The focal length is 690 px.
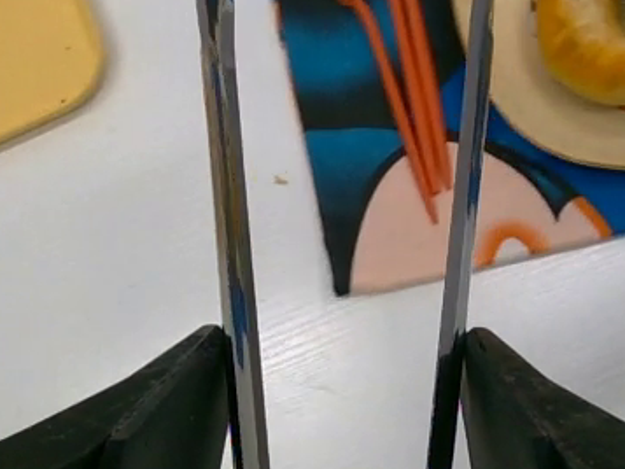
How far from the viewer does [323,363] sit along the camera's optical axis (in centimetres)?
35.3

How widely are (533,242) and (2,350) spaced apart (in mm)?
288

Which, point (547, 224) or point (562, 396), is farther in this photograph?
point (547, 224)

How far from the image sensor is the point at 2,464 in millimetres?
79

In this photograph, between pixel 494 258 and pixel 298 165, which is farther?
pixel 298 165

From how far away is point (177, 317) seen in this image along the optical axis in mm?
369

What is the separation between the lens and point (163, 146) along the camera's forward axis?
39.1 cm

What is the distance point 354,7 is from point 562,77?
123mm

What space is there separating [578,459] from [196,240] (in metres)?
0.318

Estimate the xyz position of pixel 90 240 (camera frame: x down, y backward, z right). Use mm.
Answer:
(4, -386, -121)

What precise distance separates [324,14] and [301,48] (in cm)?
2.3

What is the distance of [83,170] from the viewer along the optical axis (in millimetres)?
395

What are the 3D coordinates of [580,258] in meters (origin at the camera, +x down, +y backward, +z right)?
(0.012, -0.344, 0.139)

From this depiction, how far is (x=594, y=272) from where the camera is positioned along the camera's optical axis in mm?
341

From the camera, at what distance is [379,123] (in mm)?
371

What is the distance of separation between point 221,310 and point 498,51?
0.199m

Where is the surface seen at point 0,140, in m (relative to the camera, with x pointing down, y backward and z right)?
(-0.052, -0.398, -0.172)

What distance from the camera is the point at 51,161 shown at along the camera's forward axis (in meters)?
0.399

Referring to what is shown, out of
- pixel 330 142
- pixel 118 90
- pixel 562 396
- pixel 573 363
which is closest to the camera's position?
pixel 562 396

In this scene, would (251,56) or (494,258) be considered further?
(251,56)

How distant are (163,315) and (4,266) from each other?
0.313ft

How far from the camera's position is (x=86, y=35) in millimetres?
408

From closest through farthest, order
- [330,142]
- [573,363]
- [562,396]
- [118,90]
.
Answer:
[562,396] → [573,363] → [330,142] → [118,90]
